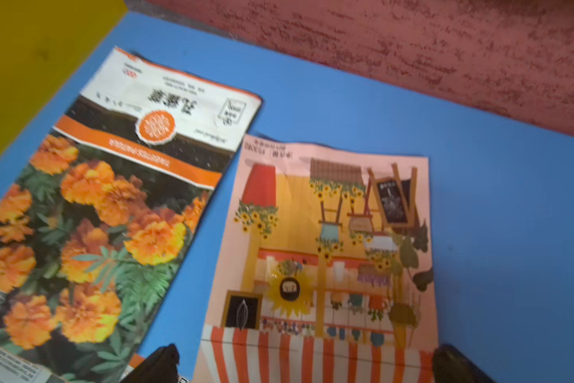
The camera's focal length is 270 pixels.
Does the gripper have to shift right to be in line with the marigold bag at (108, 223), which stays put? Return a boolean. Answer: False
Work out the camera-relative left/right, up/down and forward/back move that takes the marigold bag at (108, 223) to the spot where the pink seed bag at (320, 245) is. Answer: 4.6 inches to the right, then 0.4 inches down, then 0.1 inches back.
